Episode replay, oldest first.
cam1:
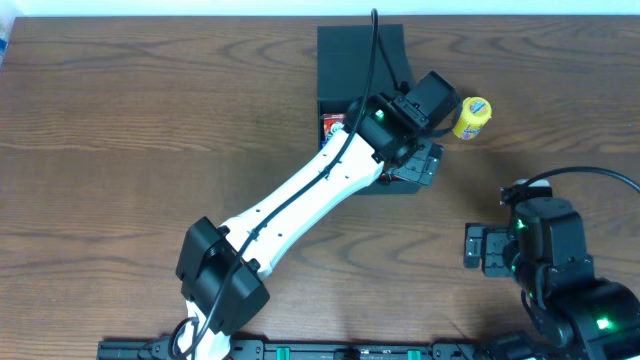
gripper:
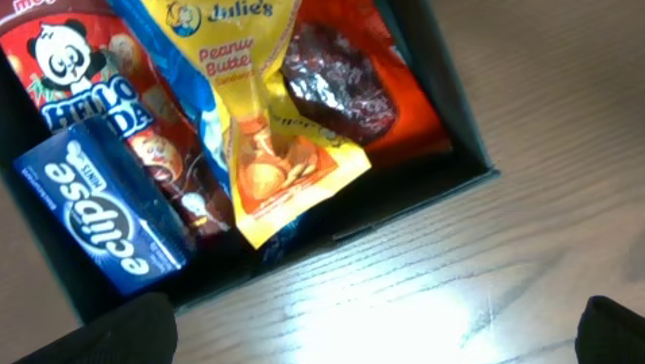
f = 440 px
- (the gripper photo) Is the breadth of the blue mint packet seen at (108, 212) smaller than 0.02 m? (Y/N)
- N
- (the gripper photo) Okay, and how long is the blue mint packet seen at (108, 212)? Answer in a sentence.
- The object referred to as the blue mint packet seen at (108, 212) is roughly 0.077 m long.
